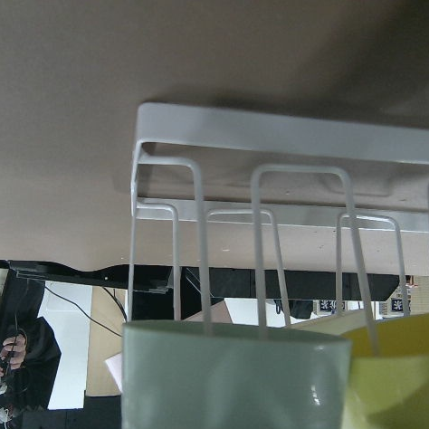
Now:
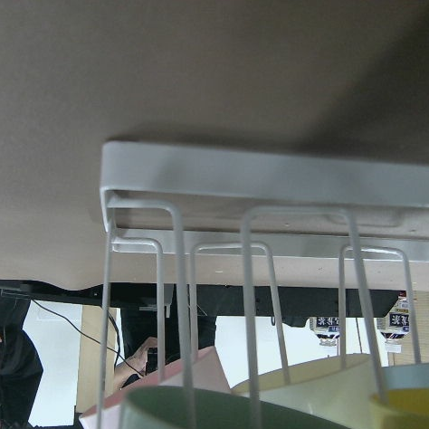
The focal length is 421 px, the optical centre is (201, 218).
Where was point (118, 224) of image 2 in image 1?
[138, 190]
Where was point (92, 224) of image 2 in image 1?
[114, 192]
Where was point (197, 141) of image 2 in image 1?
[214, 104]
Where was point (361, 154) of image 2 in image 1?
[350, 116]
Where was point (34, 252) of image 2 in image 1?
[56, 226]
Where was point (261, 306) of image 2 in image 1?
[268, 290]
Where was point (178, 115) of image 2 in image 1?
[200, 79]
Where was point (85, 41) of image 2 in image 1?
[134, 15]
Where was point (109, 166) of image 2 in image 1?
[141, 123]
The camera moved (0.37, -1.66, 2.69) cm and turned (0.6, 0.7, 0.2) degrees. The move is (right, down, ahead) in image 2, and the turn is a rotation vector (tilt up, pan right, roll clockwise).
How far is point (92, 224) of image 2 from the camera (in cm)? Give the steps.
Same point in image 1: (114, 192)
Lens distortion: small
Corrected for the turn = (114, 192) rotated by (-0.6, -0.7, -0.2) degrees = (109, 197)
Disparity in y = 197 - 224 = -27 px
Pixels from centre = 197 - 218 = -21 px
Depth = (focal length * move down - pixels from centre * move ahead) / disparity = (421 * (-1.66) - (-21) * 2.69) / (-27) = (-698.86 - (-56.49)) / (-27) = -642.37 / (-27) = 23.8 cm
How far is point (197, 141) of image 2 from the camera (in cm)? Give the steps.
Same point in image 1: (214, 104)
Lens distortion: small
Corrected for the turn = (214, 104) rotated by (-0.6, -0.7, -0.2) degrees = (208, 109)
Disparity in y = 109 - 141 = -32 px
Pixels from centre = 109 - 218 = -109 px
Depth = (focal length * move down - pixels from centre * move ahead) / disparity = (421 * (-1.66) - (-109) * 2.69) / (-32) = (-698.86 - (-293.21)) / (-32) = -405.65 / (-32) = 12.7 cm
